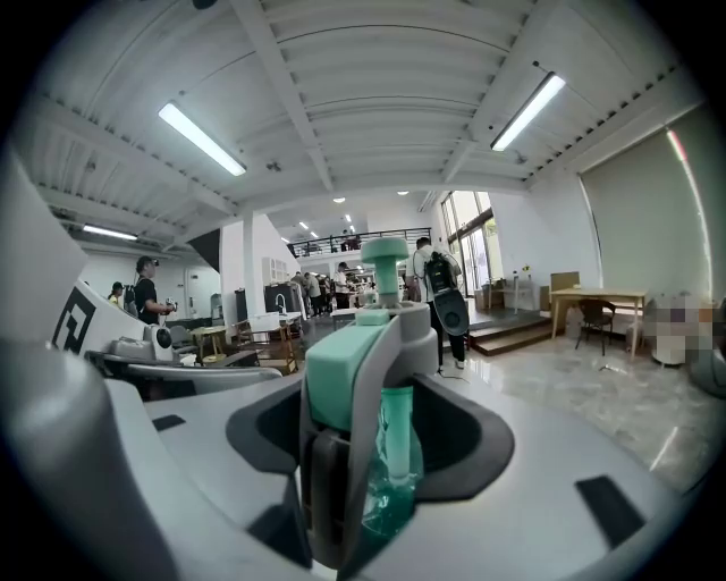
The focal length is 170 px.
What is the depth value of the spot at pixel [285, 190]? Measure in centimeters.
Its depth is about 248.9 centimeters.
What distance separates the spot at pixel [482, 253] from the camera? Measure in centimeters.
It's 446.7 centimeters away.
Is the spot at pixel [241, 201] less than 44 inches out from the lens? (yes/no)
no
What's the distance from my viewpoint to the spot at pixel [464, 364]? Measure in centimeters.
It's about 183.1 centimeters away.
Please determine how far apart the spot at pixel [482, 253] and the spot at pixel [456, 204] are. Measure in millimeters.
The distance is about 2157 millimeters.
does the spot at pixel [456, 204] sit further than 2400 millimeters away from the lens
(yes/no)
yes
